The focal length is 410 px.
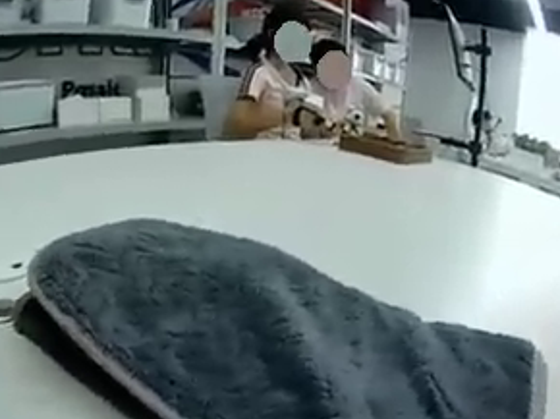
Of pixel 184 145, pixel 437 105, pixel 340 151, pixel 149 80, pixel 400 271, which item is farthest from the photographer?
pixel 437 105

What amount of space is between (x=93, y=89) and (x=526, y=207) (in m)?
2.599

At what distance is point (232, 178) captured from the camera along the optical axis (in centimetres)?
75.6

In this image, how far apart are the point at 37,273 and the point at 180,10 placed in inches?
125.76

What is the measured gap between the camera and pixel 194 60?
3.101 metres

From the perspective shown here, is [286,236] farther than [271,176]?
No

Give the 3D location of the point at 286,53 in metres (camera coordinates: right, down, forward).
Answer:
(0.052, -0.677, 1.683)

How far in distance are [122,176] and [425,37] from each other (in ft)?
21.313

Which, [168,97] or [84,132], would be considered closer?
[84,132]

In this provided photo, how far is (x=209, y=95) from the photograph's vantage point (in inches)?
68.84

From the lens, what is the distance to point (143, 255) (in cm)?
24.9

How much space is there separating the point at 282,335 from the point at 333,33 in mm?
4376

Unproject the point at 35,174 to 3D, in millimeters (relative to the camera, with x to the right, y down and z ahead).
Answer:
(-459, -84, 683)

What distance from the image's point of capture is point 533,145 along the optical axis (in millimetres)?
3411

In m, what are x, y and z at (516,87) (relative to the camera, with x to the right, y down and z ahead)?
(3.600, -1.945, 5.217)

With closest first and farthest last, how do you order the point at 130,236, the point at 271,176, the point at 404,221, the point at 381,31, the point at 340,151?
1. the point at 130,236
2. the point at 404,221
3. the point at 271,176
4. the point at 340,151
5. the point at 381,31

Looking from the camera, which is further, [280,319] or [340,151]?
[340,151]

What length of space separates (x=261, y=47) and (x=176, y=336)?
1721 millimetres

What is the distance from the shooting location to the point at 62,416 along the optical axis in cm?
16.8

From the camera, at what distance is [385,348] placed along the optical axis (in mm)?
225

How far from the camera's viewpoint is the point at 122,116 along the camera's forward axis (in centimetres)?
239.1

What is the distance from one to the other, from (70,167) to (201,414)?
2.381ft

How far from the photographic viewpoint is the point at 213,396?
17.4 cm
